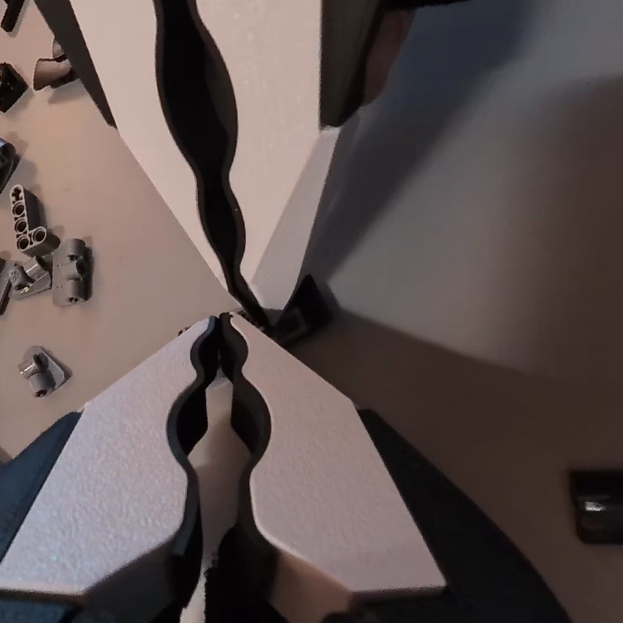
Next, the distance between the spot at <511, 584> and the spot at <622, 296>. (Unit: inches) It comes to 3.9 in.
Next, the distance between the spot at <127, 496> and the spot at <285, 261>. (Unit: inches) It comes to 2.8 in.
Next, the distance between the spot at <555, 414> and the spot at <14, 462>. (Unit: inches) It comes to 5.1 in.
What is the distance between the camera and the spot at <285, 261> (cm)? The depth is 12.3 cm.
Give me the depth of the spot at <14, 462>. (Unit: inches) About 2.8 in from the camera.
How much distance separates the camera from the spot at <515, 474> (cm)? I'd estimate 13.2 cm.
